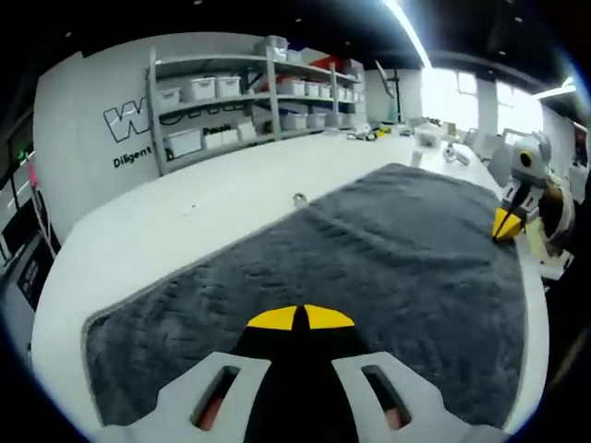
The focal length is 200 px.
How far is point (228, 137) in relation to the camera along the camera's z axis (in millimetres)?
2247

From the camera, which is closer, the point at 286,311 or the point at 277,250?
the point at 286,311

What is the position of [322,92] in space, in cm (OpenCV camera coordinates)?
(41.7, -224.6, 290.3)

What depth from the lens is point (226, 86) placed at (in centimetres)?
169.4

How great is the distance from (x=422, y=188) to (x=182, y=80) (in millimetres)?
2812

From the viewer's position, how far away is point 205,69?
68.57 inches

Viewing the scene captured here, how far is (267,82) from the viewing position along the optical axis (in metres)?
2.603

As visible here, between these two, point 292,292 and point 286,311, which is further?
point 292,292

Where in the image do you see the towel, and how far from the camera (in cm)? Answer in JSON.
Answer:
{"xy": [369, 258], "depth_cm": 18.9}

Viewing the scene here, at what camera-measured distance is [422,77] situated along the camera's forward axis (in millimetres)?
3543

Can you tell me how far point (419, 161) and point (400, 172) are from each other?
0.348 ft

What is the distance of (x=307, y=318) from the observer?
0.090 metres

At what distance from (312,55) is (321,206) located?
4.647 meters

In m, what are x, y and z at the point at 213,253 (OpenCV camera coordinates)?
(-0.104, 0.040, 0.221)

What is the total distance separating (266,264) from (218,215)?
0.165 m

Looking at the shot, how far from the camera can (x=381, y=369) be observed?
0.166 feet

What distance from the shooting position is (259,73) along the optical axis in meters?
2.453

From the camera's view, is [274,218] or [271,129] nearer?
[274,218]
